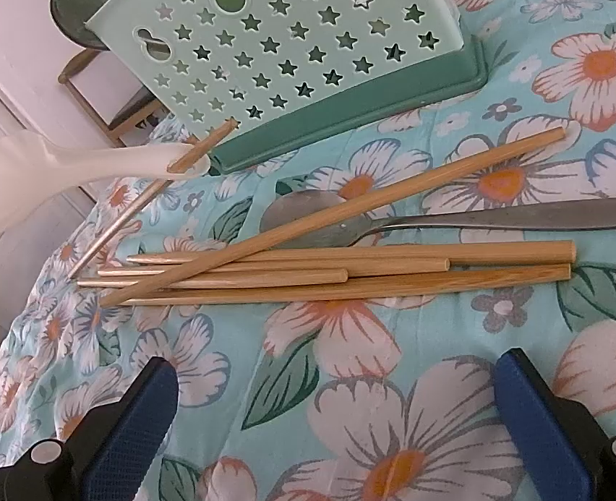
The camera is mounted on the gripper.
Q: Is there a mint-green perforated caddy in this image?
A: yes
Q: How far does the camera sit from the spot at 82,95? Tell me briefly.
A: Roughly 148.1 cm from the viewpoint.
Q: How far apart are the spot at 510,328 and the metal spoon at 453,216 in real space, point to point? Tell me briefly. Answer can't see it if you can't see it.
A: Approximately 5.1 cm.
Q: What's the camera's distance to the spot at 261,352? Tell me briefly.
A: Estimated at 15.9 cm.
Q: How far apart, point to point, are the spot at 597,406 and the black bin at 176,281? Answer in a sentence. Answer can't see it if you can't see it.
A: can't see it
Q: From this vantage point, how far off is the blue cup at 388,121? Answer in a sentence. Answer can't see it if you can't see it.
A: can't see it
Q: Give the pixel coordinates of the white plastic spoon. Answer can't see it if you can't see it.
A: 77,170
